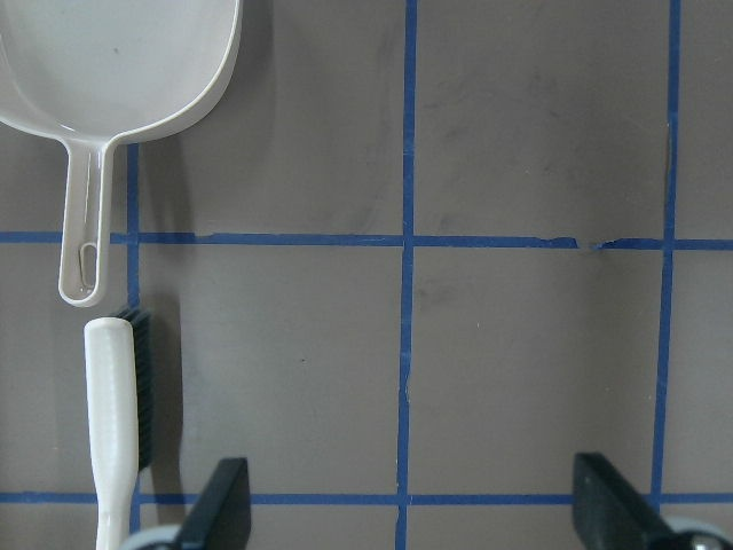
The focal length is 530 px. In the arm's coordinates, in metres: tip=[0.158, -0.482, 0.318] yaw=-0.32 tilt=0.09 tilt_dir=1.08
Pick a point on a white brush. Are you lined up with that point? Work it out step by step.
White brush: pixel (113, 424)
Spot straight below the gripper: (378, 339)
Gap right in the image ≈ -0.217 m
Gap up in the image ≈ -0.059 m
Image right, in the arm's axes = (cos(yaw), sin(yaw)) = (cos(-0.32), sin(-0.32)) = (0.949, -0.315)
Image up, in the arm's axes = (-sin(yaw), cos(yaw)) = (0.315, 0.949)
Move = gap right · image right + gap up · image up = -0.217 · (0.949, -0.315) + (-0.059) · (0.315, 0.949) = (-0.225, 0.012) m
New position = tip + move = (0.158, -0.482) + (-0.225, 0.012) = (-0.067, -0.470) m
Length of the move = √((-0.225)² + 0.012²) = 0.225 m
Lined up (within 0.02 m)? 0.225 ≥ 0.02, so no
